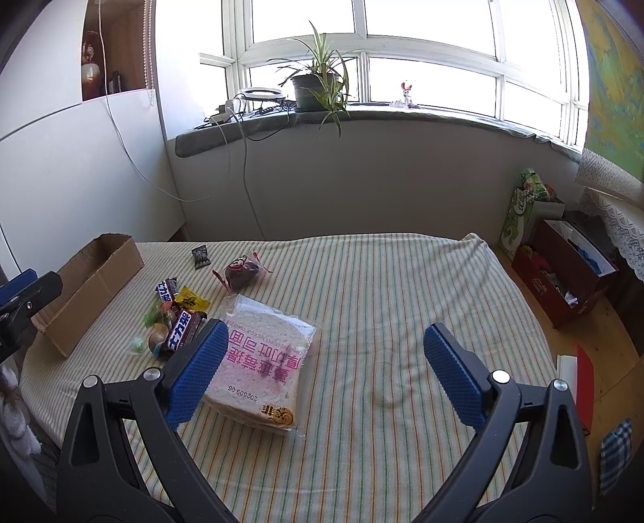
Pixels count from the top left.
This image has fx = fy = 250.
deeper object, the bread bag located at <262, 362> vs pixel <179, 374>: The bread bag located at <262, 362>
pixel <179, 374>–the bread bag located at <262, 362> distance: 13 cm
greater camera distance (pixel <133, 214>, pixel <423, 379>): Pixel <133, 214>
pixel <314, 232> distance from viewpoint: 80 cm
